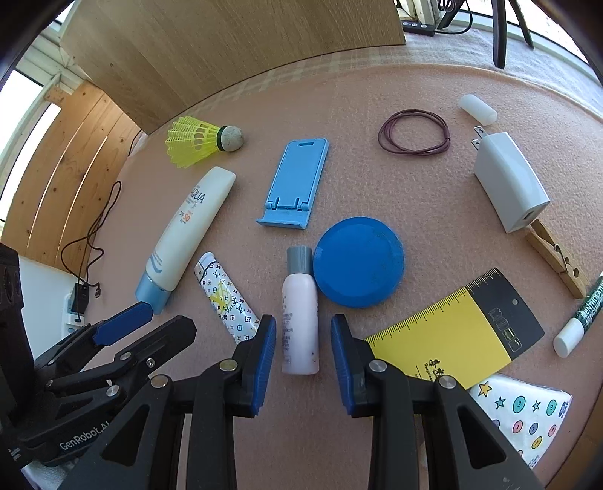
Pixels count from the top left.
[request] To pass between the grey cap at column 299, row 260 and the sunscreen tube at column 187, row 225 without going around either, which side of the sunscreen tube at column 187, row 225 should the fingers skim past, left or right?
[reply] right
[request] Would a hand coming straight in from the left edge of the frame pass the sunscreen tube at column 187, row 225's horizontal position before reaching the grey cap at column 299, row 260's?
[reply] yes
